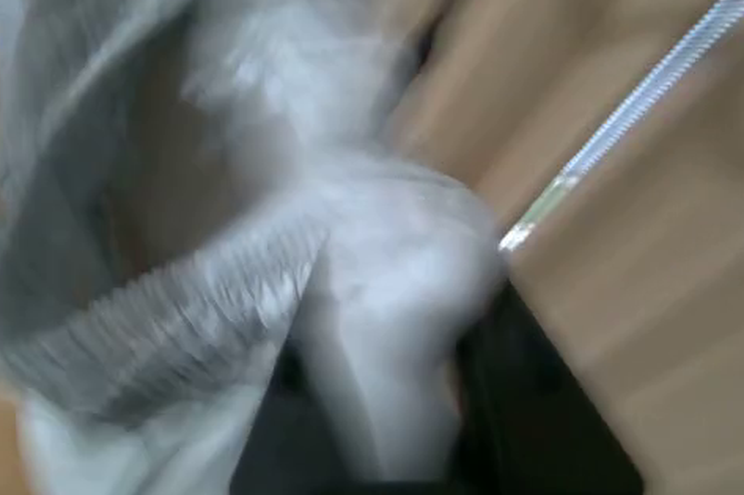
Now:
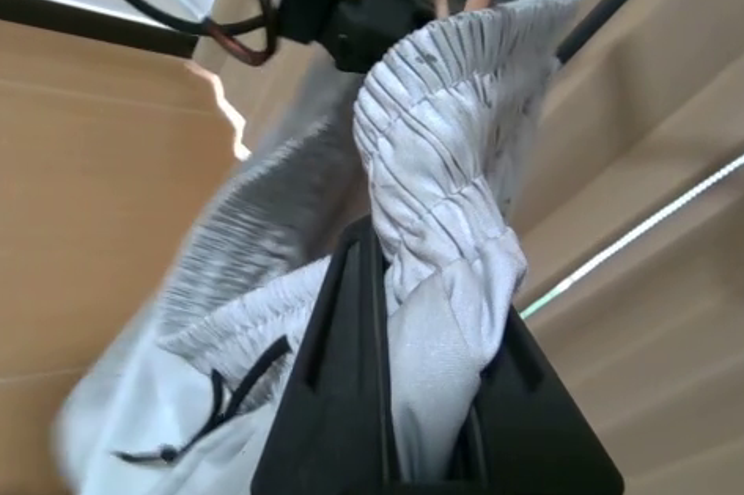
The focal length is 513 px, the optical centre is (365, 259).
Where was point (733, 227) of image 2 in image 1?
[714, 93]
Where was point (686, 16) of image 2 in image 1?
out of view
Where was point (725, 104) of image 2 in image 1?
out of view
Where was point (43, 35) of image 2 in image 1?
out of view
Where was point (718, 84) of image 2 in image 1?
out of view
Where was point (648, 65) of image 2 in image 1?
out of view
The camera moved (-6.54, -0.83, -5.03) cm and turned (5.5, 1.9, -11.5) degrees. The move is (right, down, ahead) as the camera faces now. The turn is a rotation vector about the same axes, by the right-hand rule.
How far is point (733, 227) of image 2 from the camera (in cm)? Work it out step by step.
Same point in image 1: (714, 93)
Lens distortion: small
With the camera's turn undone = (714, 93) rotated by (-5.5, -1.9, 11.5) degrees = (703, 216)
Disparity in x = 703 - 733 = -30 px
Pixels from centre = 703 - 365 = 338 px
Depth = (focal length · move right - pixels from centre · move ahead) / disparity = (513 · (-6.54) - 338 · (-5.03)) / (-30) = (-3355.02 - (-1700.14)) / (-30) = -1654.88 / (-30) = 55.2 cm
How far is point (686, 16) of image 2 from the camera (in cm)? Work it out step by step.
Same point in image 1: out of view, so can't triangulate
Estimated depth ≈ 54.6 cm
